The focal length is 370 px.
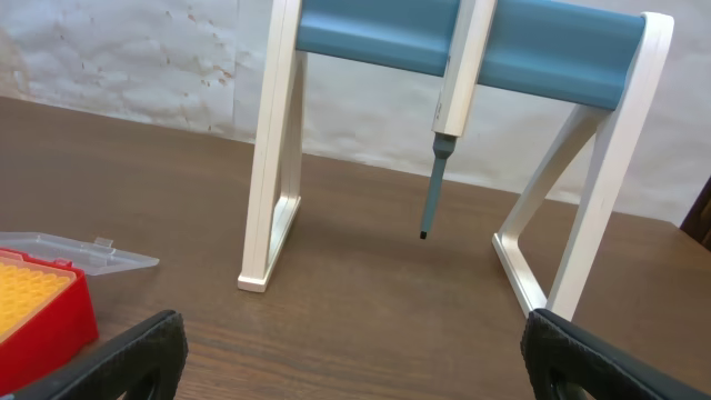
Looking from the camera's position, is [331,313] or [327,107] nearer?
[331,313]

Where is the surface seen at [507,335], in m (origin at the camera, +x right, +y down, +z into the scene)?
(0.145, 0.125, 0.343)

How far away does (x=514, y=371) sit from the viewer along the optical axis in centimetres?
30.9

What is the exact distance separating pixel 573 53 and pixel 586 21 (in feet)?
0.07

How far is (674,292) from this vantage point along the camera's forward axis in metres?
0.45

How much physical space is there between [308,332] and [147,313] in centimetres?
13.3

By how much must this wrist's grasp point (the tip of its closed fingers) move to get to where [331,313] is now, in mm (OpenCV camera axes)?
(-20, 70, 230)

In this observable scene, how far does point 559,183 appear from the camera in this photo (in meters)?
0.62

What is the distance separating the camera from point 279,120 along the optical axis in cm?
29.8

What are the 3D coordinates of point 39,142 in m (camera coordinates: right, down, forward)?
(-0.434, -0.084, 0.498)

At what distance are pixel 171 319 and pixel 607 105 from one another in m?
0.33

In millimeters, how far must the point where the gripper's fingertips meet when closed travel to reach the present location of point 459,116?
219

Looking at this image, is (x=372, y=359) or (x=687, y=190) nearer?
(x=372, y=359)

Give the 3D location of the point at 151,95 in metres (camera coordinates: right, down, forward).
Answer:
(-0.332, -0.178, 0.594)

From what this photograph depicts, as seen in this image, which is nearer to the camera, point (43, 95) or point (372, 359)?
point (372, 359)

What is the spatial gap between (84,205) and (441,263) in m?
0.41

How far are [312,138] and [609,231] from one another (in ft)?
1.62

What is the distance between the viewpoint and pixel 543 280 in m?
0.42

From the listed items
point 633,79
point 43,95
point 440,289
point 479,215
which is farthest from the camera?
point 43,95

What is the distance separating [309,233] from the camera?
0.43m

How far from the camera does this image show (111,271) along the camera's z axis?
1.065 feet

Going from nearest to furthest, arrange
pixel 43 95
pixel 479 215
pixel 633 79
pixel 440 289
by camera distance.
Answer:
1. pixel 633 79
2. pixel 440 289
3. pixel 479 215
4. pixel 43 95

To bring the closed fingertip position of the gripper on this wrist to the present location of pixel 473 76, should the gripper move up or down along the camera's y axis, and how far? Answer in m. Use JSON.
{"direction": "up", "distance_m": 0.127}

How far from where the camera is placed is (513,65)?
28.2cm

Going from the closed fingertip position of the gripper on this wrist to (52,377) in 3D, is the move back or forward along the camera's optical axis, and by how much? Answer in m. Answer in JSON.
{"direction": "back", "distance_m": 0.032}

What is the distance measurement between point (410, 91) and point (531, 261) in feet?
0.99

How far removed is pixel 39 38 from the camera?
56.5 centimetres
